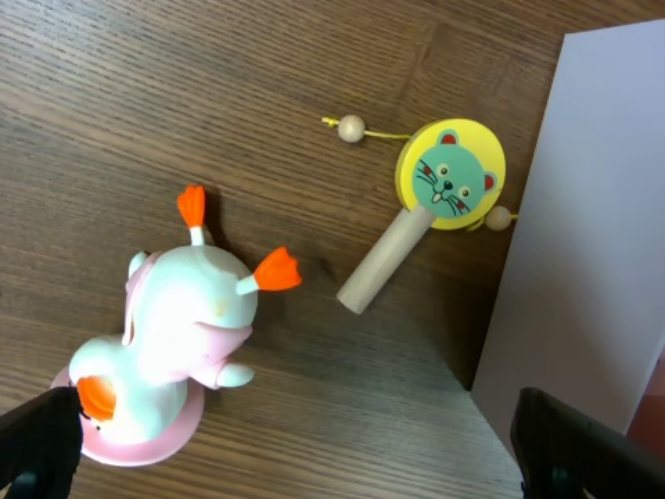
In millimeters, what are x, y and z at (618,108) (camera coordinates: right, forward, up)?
(103, 168, 51)

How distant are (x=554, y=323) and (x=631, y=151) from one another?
0.235ft

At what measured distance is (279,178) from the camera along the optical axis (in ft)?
0.667

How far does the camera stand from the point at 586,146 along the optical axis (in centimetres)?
18.3

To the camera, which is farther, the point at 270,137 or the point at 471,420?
the point at 471,420

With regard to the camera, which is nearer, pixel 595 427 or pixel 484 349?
pixel 595 427

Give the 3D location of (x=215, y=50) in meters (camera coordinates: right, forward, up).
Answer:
(-0.048, 0.181, 0.082)

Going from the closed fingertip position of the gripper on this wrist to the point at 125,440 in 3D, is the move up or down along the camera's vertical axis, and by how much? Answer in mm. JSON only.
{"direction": "down", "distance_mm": 45}

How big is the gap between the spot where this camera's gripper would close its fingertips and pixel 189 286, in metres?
0.091

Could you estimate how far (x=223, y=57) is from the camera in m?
0.183

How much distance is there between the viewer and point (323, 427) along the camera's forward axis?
0.843 ft

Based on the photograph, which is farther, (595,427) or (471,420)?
(471,420)

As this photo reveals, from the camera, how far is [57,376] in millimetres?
200

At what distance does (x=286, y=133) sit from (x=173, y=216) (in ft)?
0.209

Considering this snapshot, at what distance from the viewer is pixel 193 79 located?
18.4 centimetres

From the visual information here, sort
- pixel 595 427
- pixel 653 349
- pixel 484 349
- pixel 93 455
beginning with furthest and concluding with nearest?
pixel 484 349, pixel 93 455, pixel 653 349, pixel 595 427

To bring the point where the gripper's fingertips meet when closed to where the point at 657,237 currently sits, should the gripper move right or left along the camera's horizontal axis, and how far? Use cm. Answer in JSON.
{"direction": "right", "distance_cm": 10.9}

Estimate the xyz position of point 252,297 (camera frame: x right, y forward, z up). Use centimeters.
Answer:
(-3.3, 18.4, -2.0)

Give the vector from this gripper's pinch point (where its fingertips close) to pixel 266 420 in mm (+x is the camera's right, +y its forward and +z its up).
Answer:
(-29, 154, -62)

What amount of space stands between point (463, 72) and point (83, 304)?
206 millimetres

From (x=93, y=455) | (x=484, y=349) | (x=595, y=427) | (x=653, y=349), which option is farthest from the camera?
(x=484, y=349)

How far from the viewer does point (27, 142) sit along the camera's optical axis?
181mm

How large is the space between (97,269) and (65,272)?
0.015m

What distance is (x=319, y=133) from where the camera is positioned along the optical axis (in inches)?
7.86

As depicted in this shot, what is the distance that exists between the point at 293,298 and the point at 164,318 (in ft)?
0.235

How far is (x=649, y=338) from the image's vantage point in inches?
5.71

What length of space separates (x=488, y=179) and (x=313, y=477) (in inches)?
7.76
